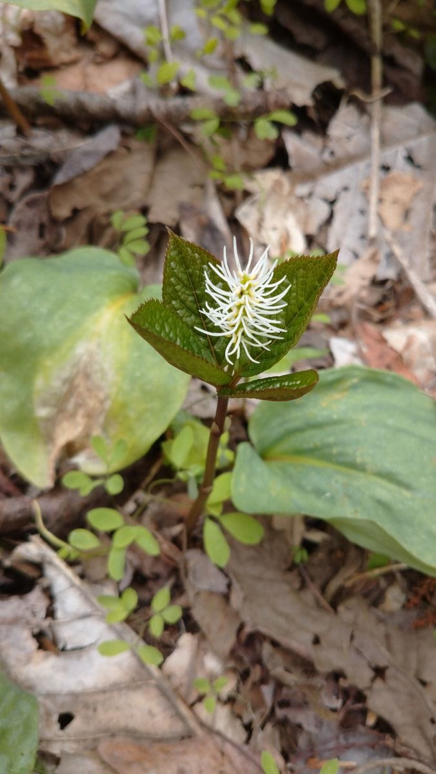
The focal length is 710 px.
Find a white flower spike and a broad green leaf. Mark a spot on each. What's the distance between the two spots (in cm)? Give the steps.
White flower spike: pixel (245, 305), depth ≈ 17.2 cm
Broad green leaf: pixel (295, 308), depth ≈ 17.8 cm
Difference in the image plane ≈ 1.3 cm
Depth difference = 17.8 − 17.2 = 0.6 cm
Straight-line distance = √(difference in the image plane² + depth difference²) = √(1.3² + 0.6²) = 1.4 cm
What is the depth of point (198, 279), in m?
0.184
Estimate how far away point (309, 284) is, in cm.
17.5
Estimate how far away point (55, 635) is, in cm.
25.8
